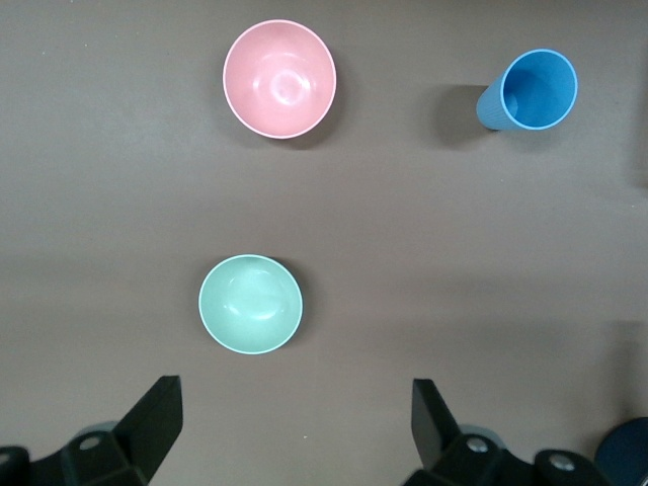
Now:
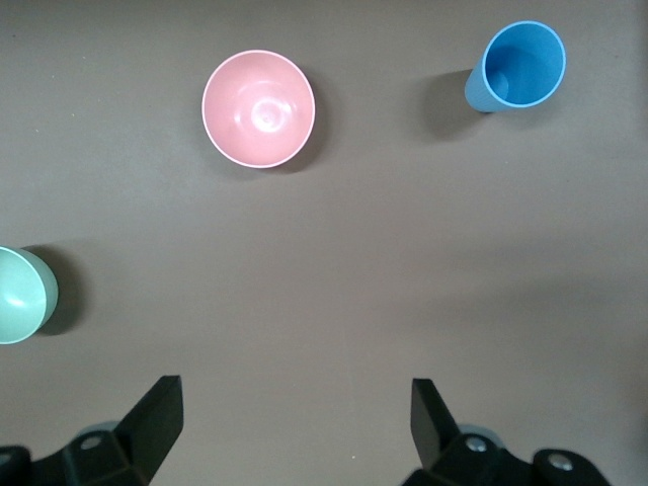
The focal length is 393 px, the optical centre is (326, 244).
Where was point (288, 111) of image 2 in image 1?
[306, 89]
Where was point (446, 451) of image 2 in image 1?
on the gripper
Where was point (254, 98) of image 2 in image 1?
[276, 69]
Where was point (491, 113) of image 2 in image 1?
[497, 131]
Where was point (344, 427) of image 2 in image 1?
[302, 406]
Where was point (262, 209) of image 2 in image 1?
[262, 179]
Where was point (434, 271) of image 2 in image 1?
[416, 270]
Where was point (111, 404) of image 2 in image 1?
[70, 347]
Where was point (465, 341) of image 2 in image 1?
[431, 342]
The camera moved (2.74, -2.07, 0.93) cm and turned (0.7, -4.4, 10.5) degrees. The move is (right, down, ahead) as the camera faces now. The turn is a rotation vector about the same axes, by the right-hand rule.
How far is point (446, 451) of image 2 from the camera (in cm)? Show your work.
In image 1: it moves with the camera, so can't triangulate
Depth by eye ≈ 10.4 cm
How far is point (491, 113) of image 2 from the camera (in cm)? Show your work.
In image 1: (497, 131)
Lens distortion: small
With the camera's turn undone = (497, 131) rotated by (-0.7, 4.4, -10.5) degrees = (509, 99)
Parallax in x = 509 - 491 = 18 px
Pixels from centre = 509 - 326 = 183 px
Depth = (focal length * move right - pixels from centre * move ahead) / parallax = (393 * 2.74 - 183 * 0.93) / 18 = (1076.82 - 170.19) / 18 = 906.63 / 18 = 50.4 cm
